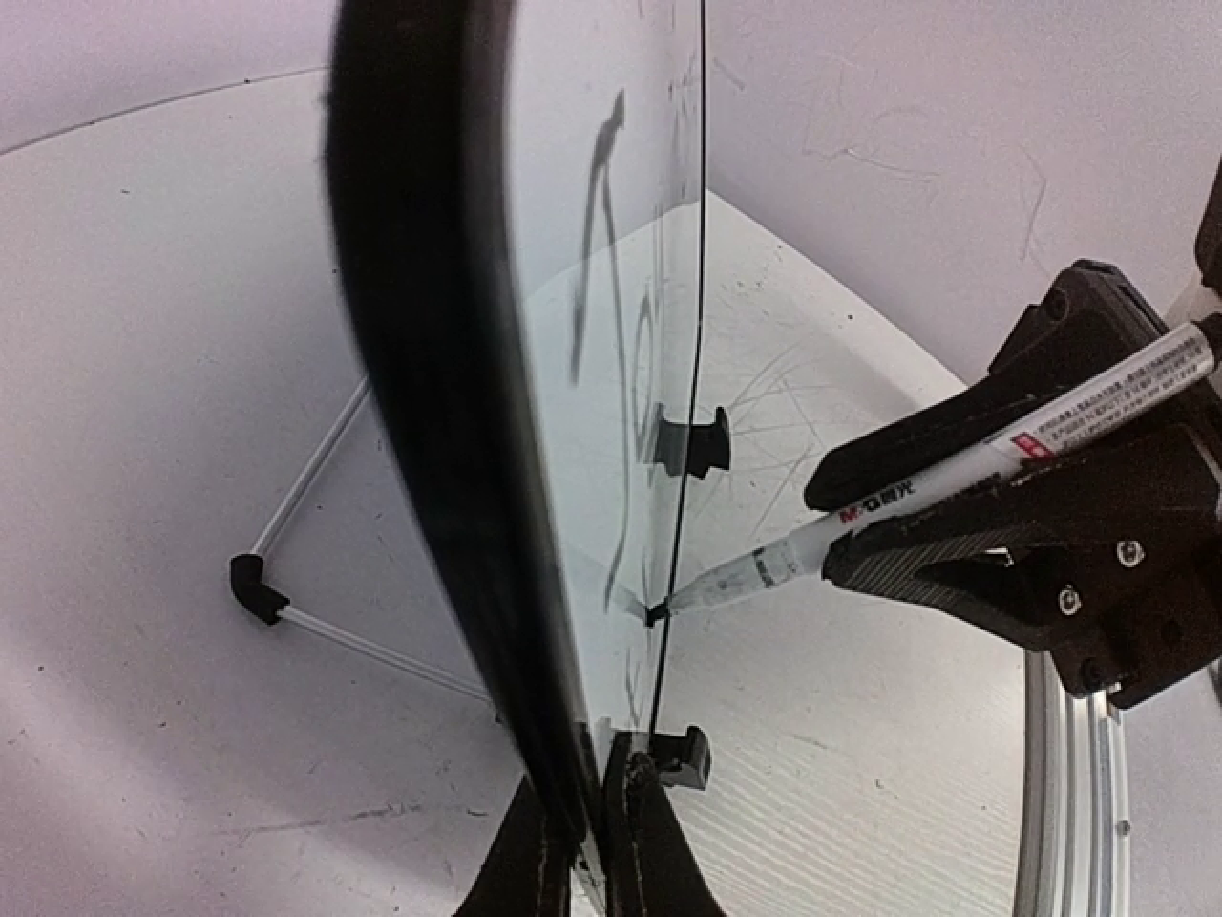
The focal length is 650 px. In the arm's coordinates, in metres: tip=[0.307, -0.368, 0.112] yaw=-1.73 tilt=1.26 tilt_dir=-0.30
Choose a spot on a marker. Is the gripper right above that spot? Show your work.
Marker: at (957, 469)
Spot straight below the gripper: (449, 861)
Error right in the image ≈ 0.048 m
Error up in the image ≈ 0.041 m
Image right, in the arm's axes = (cos(yaw), sin(yaw)) = (cos(-1.73), sin(-1.73)) = (-0.159, -0.987)
Image up, in the arm's axes = (-sin(yaw), cos(yaw)) = (0.987, -0.159)
Move = error right × image right + error up × image up = 0.048 × (-0.159, -0.987) + 0.041 × (0.987, -0.159) = (0.033, -0.054) m
Target = tip + move = (0.307, -0.368) + (0.033, -0.054) = (0.340, -0.422) m
Distance to move = √(0.033² + (-0.054)²) = 0.063 m
Lined up (within 0.02 m)? 0.063 ≥ 0.02, so no
